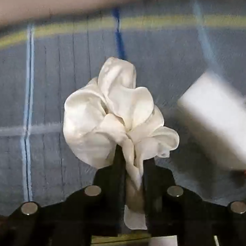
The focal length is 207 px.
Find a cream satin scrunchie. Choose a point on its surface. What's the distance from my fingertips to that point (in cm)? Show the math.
Where the fingertips would meet: at (132, 148), depth ~ 13.1 cm
Cream satin scrunchie: at (116, 118), depth ~ 11.2 cm
Forward = object depth - fingertip depth = 11.2 - 13.1 = -1.9 cm
Right of the fingertips ~ -0.9 cm
Down from the fingertips ~ -2.2 cm
Total distance = sqrt(forward**2 + right**2 + down**2) = sqrt((-1.9)**2 + (-0.9)**2 + (-2.2)**2) = 3.0 cm
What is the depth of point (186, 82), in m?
0.20
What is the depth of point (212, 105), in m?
0.12
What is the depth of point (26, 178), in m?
0.15
